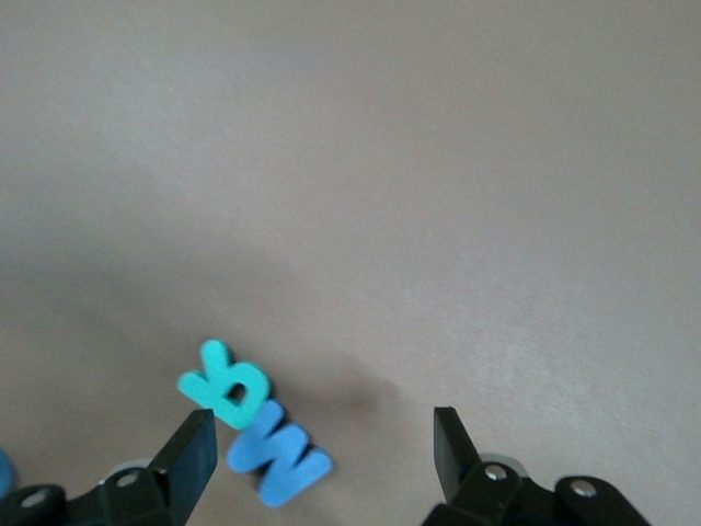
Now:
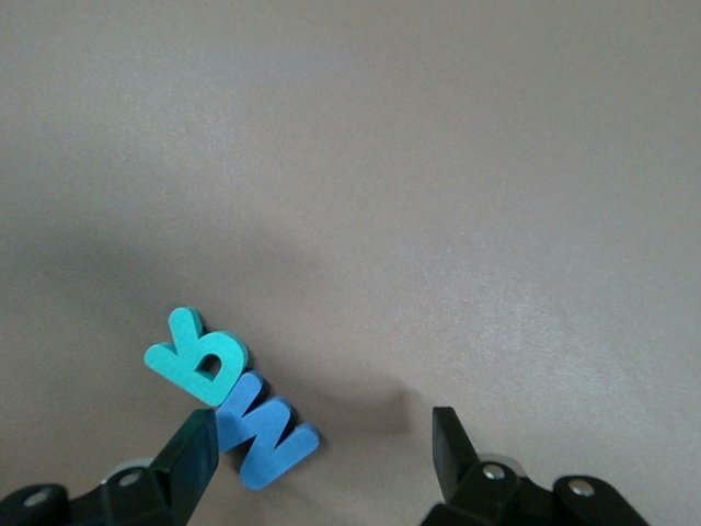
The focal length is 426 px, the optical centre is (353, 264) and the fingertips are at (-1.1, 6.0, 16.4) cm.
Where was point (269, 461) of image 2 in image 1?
[287, 481]
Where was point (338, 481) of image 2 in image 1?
[349, 501]
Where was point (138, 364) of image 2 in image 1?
[171, 389]
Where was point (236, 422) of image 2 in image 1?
[257, 445]
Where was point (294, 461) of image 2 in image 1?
[309, 482]
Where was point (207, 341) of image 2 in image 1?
[235, 371]
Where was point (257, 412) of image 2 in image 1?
[277, 436]
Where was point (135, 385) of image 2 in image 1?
[167, 408]
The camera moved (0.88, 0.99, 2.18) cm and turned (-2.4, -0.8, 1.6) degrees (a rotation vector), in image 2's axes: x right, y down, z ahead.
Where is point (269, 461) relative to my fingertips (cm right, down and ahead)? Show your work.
Same point in image 1: (287, 481)
Lens distortion: small
With the camera's turn undone = (287, 481) rotated by (2.4, 0.8, -1.6) degrees = (300, 460)
Parallax in x = 300 - 269 = 31 px
Pixels from centre = 300 - 353 = -53 px
Depth = (focal length * move right - pixels from centre * move ahead) / parallax = (426 * 0.88 - (-53) * 2.18) / 31 = (374.88 - (-115.54)) / 31 = 490.42 / 31 = 15.8 cm
Right of the camera = (x - centre x) * depth / focal length = (269 - 353) * 15.8 / 426 = -3.1 cm
Down from the camera = (y - centre y) * depth / focal length = (461 - 264) * 15.8 / 426 = 7.3 cm
From the fingertips = (right, down, depth) - fingertips = (-3.1, 7.3, 15.8) - (-1.1, 6.0, 16.4) = (-2.0, 1.3, -0.6) cm
Is that point where the fingertips would close? maybe
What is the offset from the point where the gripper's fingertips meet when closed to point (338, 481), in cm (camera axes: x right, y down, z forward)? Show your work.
Same point in image 1: (349, 501)
Lens distortion: small
With the camera's turn undone = (349, 501) rotated by (2.4, 0.8, -1.6) degrees = (361, 478)
Parallax in x = 361 - 338 = 23 px
Pixels from centre = 361 - 353 = 8 px
Depth = (focal length * move right - pixels from centre * move ahead) / parallax = (426 * 0.88 - 8 * 2.18) / 23 = (374.88 - 17.44) / 23 = 357.44 / 23 = 15.5 cm
Right of the camera = (x - centre x) * depth / focal length = (338 - 353) * 15.5 / 426 = -0.5 cm
Down from the camera = (y - centre y) * depth / focal length = (481 - 264) * 15.5 / 426 = 7.9 cm
From the fingertips = (right, down, depth) - fingertips = (-0.5, 7.9, 15.5) - (-1.1, 6.0, 16.4) = (0.6, 1.9, -0.9) cm
Is that point where the fingertips would close? no
